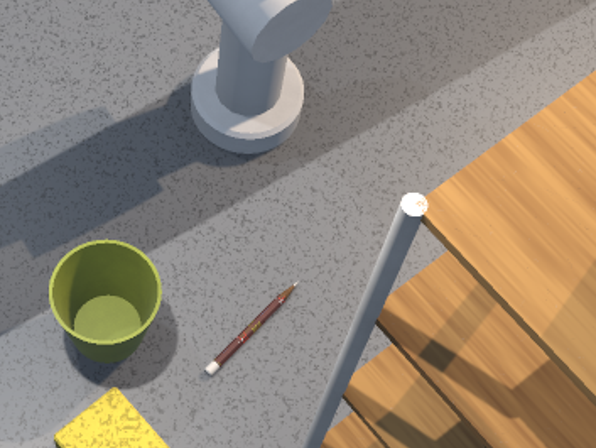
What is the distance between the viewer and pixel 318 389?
1.130 metres

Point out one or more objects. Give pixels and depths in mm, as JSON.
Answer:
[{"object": "cup", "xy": [105, 298], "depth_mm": 1140}, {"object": "pencil", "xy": [249, 332], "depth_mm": 1137}]

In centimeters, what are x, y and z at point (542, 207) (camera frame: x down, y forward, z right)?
(-0.8, 62.1, 11.1)

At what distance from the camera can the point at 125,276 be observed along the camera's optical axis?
1.112 m

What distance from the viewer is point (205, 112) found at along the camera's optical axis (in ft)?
3.918

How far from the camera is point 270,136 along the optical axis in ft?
3.924

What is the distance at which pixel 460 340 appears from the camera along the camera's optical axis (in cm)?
73.0

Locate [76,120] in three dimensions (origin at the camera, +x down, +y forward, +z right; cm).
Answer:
(-9.6, 121.6, -20.4)

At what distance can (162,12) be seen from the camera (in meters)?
1.277

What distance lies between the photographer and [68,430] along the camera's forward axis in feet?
3.485

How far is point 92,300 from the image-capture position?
1.138 m
